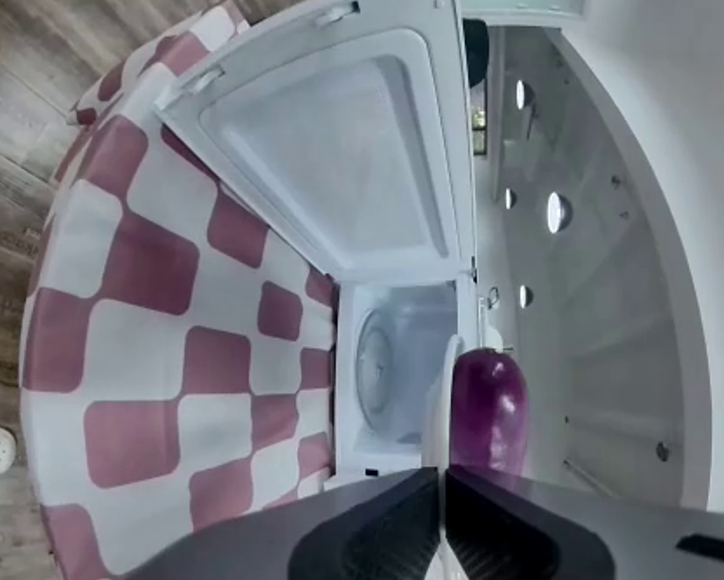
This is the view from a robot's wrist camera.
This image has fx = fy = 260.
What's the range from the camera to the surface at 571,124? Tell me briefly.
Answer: Looks like 3.05 meters.
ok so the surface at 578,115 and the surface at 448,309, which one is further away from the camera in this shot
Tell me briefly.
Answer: The surface at 578,115, by depth.
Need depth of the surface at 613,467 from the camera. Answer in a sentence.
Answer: I'd say 1.94 meters.
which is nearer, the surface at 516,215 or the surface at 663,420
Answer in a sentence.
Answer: It looks like the surface at 663,420 is nearer.
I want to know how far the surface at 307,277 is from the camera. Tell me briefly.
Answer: Estimated at 0.43 meters.
